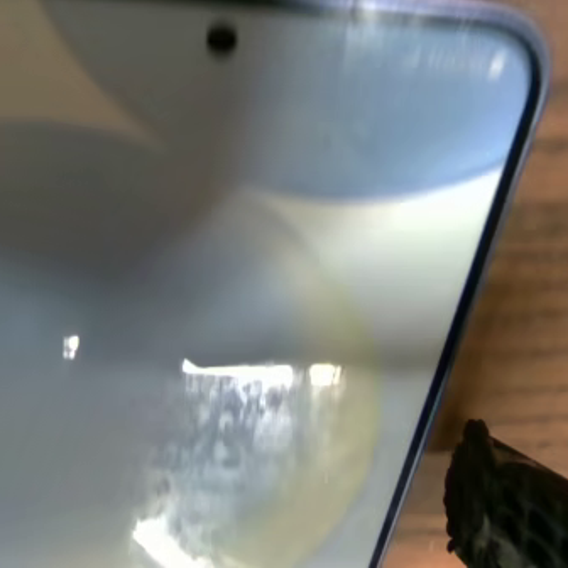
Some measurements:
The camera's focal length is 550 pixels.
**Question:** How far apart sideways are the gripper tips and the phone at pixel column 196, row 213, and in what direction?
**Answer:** 1 millimetre left

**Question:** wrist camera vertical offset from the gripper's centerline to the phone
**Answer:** 47 millimetres up

